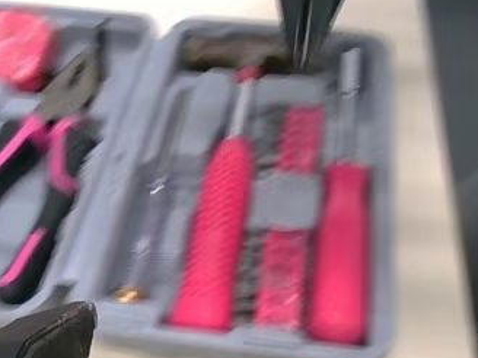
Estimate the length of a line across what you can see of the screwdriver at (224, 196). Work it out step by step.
Real size ~ 2.1 cm
Endpoints: (200, 193), (249, 200)
Size in the image = sqrt((249 - 200)**2 + (200 - 193)**2) = 49 px
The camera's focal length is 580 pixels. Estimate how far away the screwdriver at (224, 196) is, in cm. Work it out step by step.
Distance = focal length * real size / size in the image = 580 * 2.1 / 49 = 24.9 cm
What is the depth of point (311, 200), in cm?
24.4
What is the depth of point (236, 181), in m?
0.249
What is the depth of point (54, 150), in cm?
26.0
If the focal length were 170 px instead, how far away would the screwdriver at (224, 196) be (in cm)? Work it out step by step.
Distance = focal length * real size / size in the image = 170 * 2.1 / 49 = 7.3 cm
